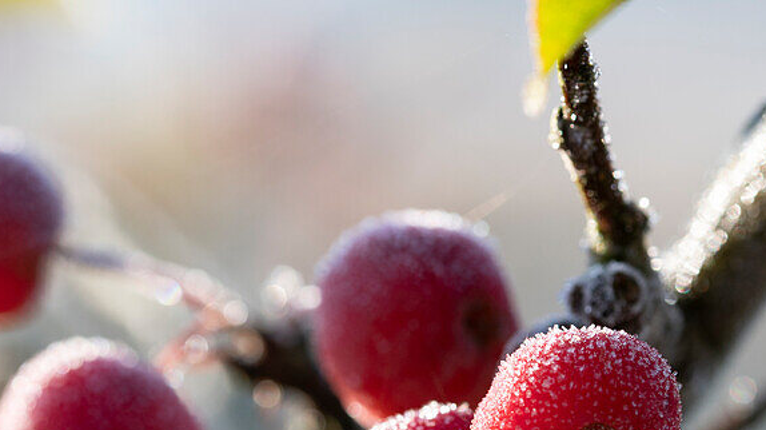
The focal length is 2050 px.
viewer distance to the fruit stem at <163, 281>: 12.2 centimeters.
